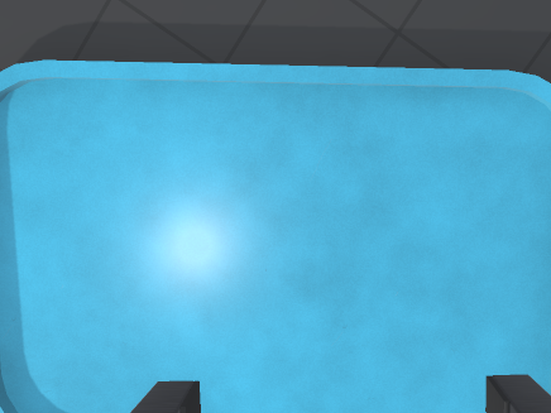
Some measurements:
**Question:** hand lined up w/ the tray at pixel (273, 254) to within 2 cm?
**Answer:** no

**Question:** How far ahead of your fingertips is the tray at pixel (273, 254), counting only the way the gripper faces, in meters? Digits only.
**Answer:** 0.121

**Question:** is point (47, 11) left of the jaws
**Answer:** yes

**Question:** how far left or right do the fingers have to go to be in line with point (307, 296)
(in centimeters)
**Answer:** 1.3 to the left

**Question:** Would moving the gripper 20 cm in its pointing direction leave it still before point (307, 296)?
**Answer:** no

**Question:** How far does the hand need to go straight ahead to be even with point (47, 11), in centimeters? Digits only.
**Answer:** 11.8

